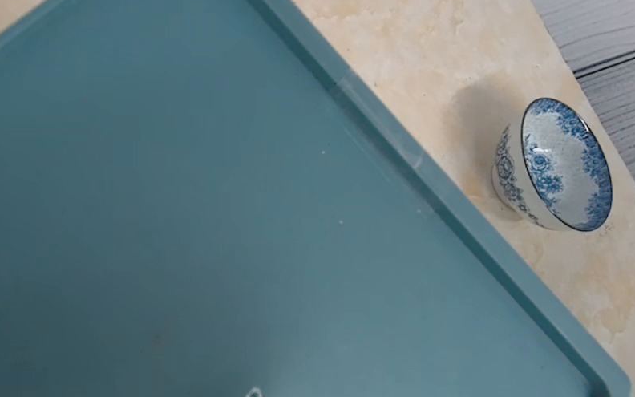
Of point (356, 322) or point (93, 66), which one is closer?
point (93, 66)

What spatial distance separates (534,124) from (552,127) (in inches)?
0.81

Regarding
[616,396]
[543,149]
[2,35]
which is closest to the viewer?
[2,35]

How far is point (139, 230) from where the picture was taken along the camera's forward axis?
5.09 inches

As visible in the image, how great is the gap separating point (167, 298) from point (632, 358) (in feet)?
1.955

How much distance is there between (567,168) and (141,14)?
528mm

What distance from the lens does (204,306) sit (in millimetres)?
131

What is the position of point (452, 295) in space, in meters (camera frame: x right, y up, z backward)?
(0.036, -0.026, -0.172)

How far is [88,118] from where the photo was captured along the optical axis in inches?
4.90

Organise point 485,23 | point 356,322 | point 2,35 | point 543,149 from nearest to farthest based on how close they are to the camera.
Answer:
point 2,35 < point 356,322 < point 543,149 < point 485,23

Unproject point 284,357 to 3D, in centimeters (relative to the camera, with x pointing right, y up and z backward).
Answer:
(-0.9, -3.7, -13.8)

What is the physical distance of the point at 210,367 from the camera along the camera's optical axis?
0.129m

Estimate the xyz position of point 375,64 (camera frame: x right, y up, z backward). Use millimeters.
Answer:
(47, 114, -518)

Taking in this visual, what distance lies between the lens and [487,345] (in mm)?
175

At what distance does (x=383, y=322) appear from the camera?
0.514 feet

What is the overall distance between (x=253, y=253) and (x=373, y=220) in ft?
0.129

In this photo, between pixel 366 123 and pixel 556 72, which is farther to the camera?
pixel 556 72

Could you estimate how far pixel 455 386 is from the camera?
6.51 inches

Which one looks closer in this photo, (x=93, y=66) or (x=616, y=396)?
(x=93, y=66)

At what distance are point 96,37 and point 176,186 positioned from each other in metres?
0.041

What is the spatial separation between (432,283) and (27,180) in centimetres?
11.5

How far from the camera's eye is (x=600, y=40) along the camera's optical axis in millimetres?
719

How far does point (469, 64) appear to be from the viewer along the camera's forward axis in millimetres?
597
